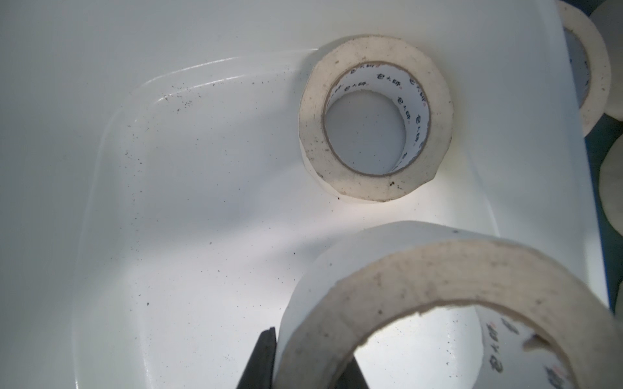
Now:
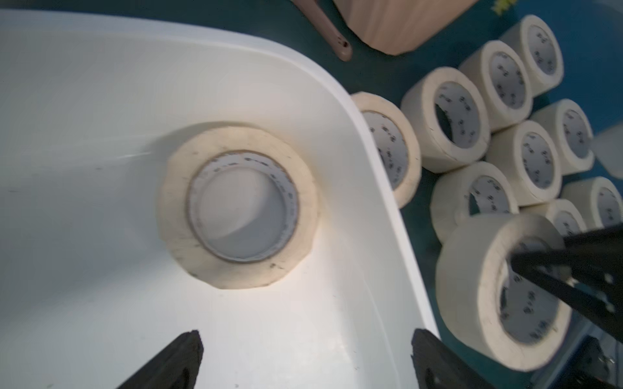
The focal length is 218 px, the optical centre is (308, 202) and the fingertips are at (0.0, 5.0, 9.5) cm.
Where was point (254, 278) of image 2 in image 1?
[373, 192]
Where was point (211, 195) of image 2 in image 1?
[336, 116]
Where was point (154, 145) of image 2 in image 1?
[299, 60]
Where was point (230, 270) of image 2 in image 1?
[352, 179]
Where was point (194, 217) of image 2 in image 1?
[326, 126]
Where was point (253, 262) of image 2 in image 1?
[374, 176]
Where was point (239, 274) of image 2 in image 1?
[359, 184]
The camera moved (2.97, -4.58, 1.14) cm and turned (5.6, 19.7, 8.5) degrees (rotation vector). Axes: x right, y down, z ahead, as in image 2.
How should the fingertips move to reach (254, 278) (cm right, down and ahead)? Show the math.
Match in image 1: (373, 192)
Lens distortion: small
Without the rotation = (373, 192) rotated by (-5.6, -19.7, -8.5) degrees = (296, 210)
Shift in y = 210 - 278 = -68 px
Pixels from centre = 210 - 202 = 8 px
Depth = (focal length × move down - pixels from centre × move ahead) / shift = (218 × (-4.58) - 8 × 1.14) / (-68) = (-998.44 - 9.12) / (-68) = -1007.56 / (-68) = 14.8 cm
Right of the camera ≈ -3.7 cm
Down from the camera ≈ 4.9 cm
From the fingertips = (right, down, depth) - fingertips = (-3.7, 4.9, 14.8) - (0.0, 5.0, 9.5) = (-3.7, -0.1, 5.3) cm
Between the fingers? no
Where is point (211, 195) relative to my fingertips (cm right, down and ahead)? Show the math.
Match in image 1: (336, 116)
Lens distortion: small, but non-square pixels can throw off triangulation
Estimated depth ≈ 18.4 cm
Right of the camera = (x - centre x) × depth / focal length = (211 - 308) × 18.4 / 218 = -8.2 cm
Down from the camera = (y - centre y) × depth / focal length = (195 - 202) × 18.4 / 218 = -0.6 cm
From the fingertips = (right, down, depth) - fingertips = (-8.2, -0.6, 18.4) - (0.0, 5.0, 9.5) = (-8.2, -5.6, 8.9) cm
Between the fingers? no
